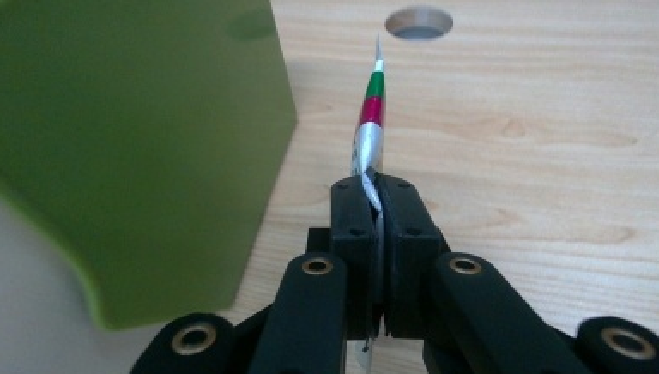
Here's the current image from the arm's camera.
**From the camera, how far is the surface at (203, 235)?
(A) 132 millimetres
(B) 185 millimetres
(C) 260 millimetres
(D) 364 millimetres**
(A)

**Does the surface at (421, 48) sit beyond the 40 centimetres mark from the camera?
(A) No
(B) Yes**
(A)

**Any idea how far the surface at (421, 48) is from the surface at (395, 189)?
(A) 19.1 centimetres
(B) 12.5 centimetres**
(A)

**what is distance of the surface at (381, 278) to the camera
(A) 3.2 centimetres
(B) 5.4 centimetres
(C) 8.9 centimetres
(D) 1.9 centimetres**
(C)

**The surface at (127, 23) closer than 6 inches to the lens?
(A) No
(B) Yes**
(B)

